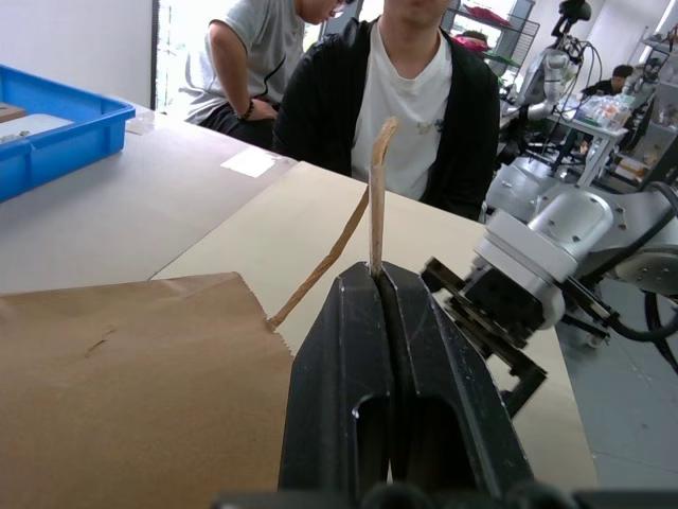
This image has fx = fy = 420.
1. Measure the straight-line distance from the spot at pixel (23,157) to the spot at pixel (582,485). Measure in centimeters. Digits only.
56.6
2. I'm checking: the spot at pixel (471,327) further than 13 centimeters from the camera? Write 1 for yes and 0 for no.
1
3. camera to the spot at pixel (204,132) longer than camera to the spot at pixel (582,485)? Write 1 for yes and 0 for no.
1
